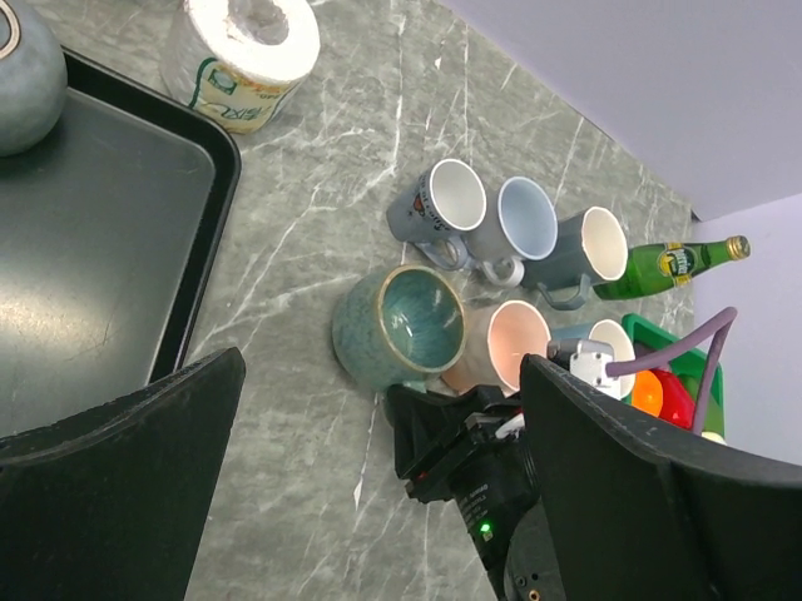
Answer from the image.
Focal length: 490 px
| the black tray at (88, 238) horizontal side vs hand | Left |
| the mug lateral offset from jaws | Right: 0.2 in |
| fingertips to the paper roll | 11.7 in |
